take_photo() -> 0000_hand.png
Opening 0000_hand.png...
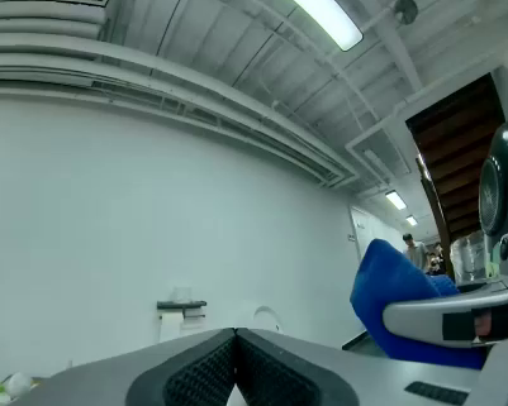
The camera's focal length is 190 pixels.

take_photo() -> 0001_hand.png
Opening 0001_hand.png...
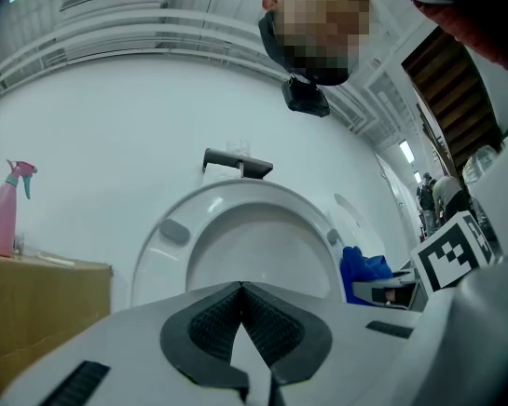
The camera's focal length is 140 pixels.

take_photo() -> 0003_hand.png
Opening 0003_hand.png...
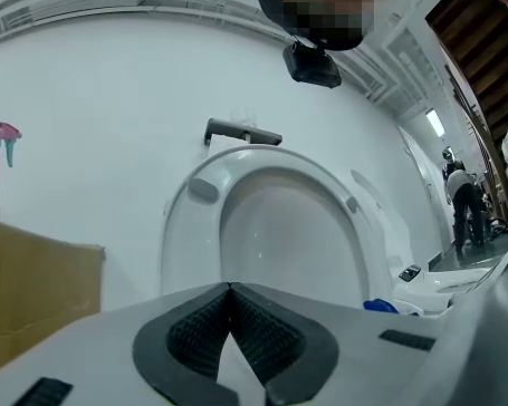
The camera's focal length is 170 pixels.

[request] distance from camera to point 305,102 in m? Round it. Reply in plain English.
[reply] The distance from the camera to point 305,102 is 1.1 m.
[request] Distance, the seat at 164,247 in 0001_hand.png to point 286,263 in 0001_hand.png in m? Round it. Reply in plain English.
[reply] The Euclidean distance from the seat at 164,247 in 0001_hand.png to point 286,263 in 0001_hand.png measures 0.2 m.
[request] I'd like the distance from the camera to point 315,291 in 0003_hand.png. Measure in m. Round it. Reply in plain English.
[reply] From the lens, point 315,291 in 0003_hand.png is about 0.2 m away.
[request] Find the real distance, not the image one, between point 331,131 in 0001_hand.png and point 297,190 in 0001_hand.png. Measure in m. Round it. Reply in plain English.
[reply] In the real scene, point 331,131 in 0001_hand.png and point 297,190 in 0001_hand.png are separated by 1.4 m, point to point.
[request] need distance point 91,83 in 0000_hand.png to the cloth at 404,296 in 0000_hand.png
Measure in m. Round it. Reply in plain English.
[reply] The real-world distance between point 91,83 in 0000_hand.png and the cloth at 404,296 in 0000_hand.png is approximately 2.1 m.
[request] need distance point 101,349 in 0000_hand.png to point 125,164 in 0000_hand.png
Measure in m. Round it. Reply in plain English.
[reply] As the crow flies, point 101,349 in 0000_hand.png to point 125,164 in 0000_hand.png is 1.2 m.
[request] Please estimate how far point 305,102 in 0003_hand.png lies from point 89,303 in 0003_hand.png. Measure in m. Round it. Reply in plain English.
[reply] In the real scene, point 305,102 in 0003_hand.png and point 89,303 in 0003_hand.png are separated by 1.5 m, point to point.
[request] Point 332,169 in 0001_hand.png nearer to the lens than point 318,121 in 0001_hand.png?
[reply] Yes
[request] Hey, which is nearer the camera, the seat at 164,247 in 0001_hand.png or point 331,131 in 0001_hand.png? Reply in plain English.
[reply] Checking the seat at 164,247 in 0001_hand.png against point 331,131 in 0001_hand.png, the one with less depth is the seat at 164,247 in 0001_hand.png.
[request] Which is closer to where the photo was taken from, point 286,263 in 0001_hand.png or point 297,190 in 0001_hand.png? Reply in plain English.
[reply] Of point 286,263 in 0001_hand.png and point 297,190 in 0001_hand.png, the lower depth value goes to point 286,263 in 0001_hand.png.
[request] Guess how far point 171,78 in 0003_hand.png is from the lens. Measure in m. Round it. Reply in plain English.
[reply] From where the picture was taken, point 171,78 in 0003_hand.png is about 0.7 m away.
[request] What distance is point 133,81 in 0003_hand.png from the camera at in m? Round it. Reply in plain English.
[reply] Measured from the camera, point 133,81 in 0003_hand.png is 0.6 m away.
